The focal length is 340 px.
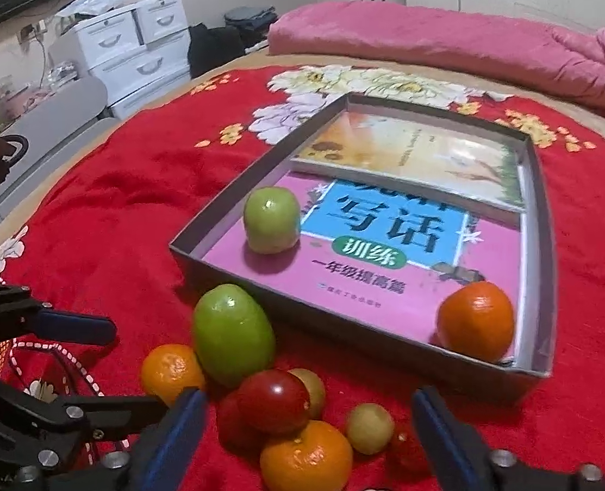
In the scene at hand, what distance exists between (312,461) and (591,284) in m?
0.221

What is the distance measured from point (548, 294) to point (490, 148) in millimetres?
212

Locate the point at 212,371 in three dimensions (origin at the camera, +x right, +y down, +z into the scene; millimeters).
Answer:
(-46, 62, 155)

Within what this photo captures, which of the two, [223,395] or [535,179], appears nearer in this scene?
[223,395]

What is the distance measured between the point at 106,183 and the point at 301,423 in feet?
1.199

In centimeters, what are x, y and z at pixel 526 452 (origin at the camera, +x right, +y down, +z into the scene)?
(10.8, 9.3, 10.9)

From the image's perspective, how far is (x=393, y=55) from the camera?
62.3cm

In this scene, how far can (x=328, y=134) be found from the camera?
1.104 ft

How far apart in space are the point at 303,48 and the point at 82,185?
24.00 inches

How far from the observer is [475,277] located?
7.58 inches

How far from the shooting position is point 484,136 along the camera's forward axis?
319mm

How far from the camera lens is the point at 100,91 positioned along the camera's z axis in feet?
3.329

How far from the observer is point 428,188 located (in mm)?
249

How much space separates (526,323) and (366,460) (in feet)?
0.401

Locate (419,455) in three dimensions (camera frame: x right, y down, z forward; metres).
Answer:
(0.050, 0.087, 0.114)

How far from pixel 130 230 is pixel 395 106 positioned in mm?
312

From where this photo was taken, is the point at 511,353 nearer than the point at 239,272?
Yes

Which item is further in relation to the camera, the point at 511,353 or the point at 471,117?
the point at 471,117

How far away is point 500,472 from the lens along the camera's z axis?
2.14 inches

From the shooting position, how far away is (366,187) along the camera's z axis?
10.69 inches

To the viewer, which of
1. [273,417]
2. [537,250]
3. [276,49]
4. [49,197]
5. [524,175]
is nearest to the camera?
[273,417]

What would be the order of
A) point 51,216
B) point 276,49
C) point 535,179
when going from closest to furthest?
1. point 535,179
2. point 51,216
3. point 276,49

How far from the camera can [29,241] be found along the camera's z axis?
276 millimetres
